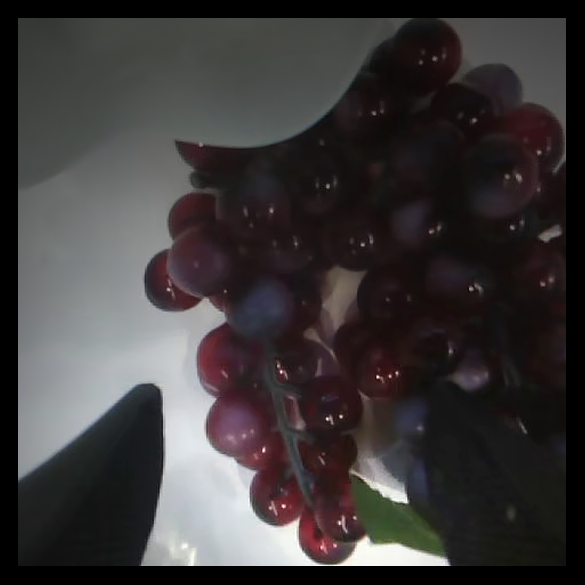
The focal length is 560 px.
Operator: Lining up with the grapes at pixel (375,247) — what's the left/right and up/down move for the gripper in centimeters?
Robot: Adjust 2.1 centimetres to the right and 2.8 centimetres up.
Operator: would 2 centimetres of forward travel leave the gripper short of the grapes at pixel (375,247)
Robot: Yes
